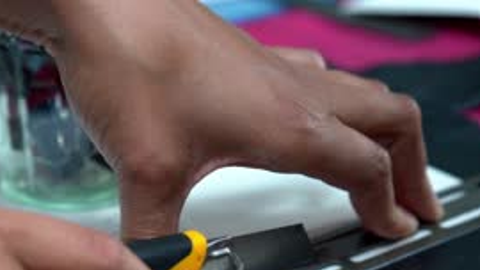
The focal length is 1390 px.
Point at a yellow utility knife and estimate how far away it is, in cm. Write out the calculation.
Location: (221, 258)
Edges: (148, 265), (312, 247)
Apparent span = √((312 - 148)² + (265 - 247)²) = 165 px
Actual span ≈ 6.5 cm
Depth = focal length × actual span / apparent span = 1390 × 6.5 / 165 = 54.8 cm
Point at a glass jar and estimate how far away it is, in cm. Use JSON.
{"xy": [40, 130], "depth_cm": 66.6}
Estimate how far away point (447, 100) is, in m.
0.767
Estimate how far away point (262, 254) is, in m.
0.568
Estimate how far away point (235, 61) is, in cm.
57.2
